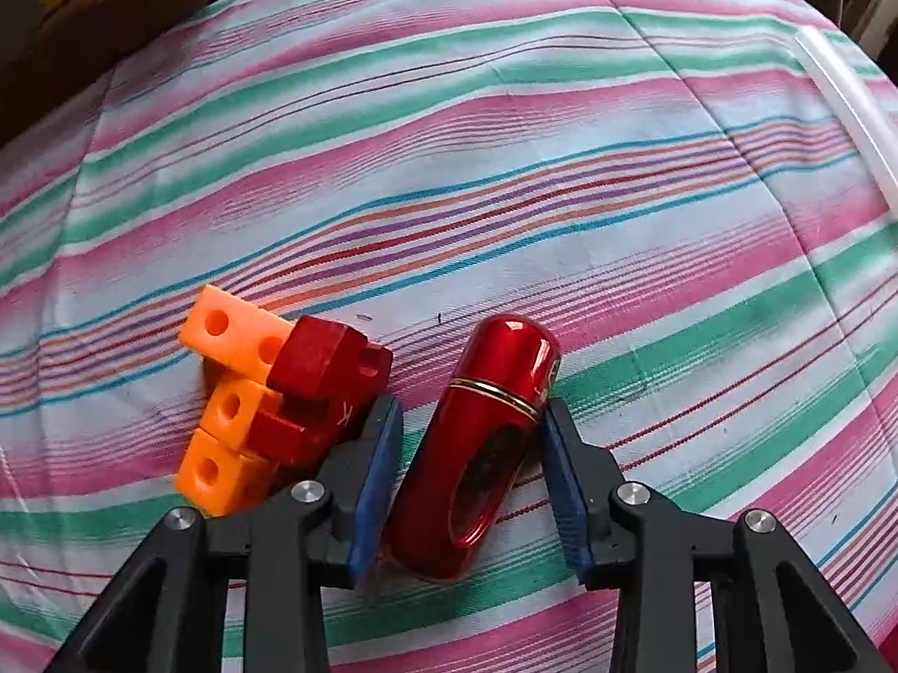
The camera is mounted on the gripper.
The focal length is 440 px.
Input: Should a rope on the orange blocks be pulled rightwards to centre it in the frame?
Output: yes
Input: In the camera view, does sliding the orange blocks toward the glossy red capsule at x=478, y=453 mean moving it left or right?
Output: right
